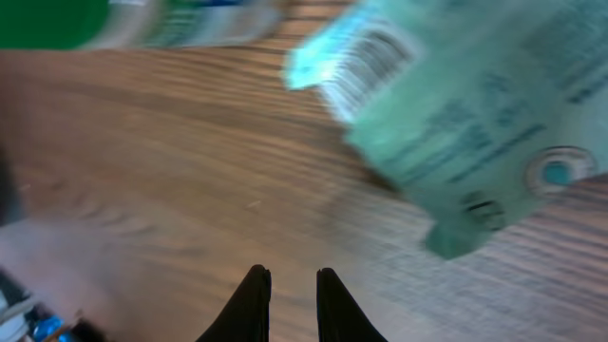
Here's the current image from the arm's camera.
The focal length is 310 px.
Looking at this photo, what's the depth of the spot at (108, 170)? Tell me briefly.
The spot at (108, 170) lies at roughly 0.219 metres from the camera.
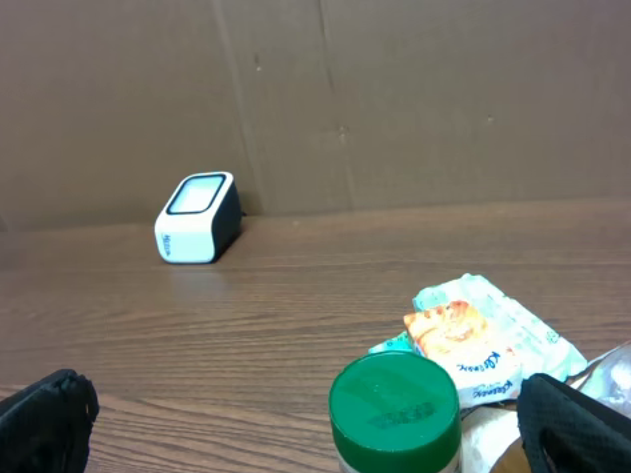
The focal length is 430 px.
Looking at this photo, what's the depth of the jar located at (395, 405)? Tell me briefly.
The jar located at (395, 405) lies at roughly 0.212 metres from the camera.
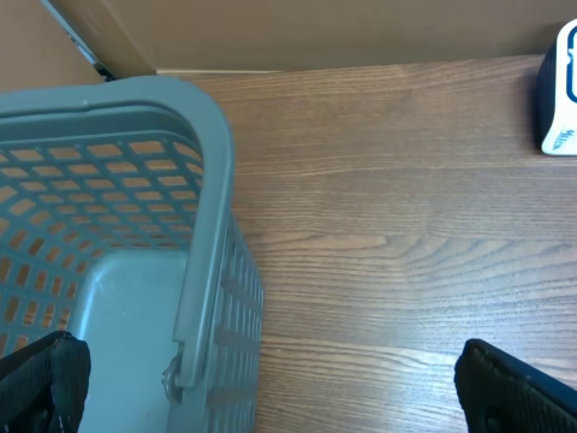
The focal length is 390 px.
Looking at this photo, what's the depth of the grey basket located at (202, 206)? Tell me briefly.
The grey basket located at (202, 206) lies at roughly 0.196 metres from the camera.
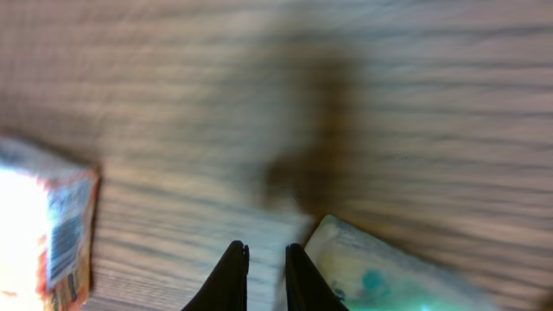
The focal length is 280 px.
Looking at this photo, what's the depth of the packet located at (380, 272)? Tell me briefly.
The packet located at (380, 272) lies at roughly 0.109 metres from the camera.
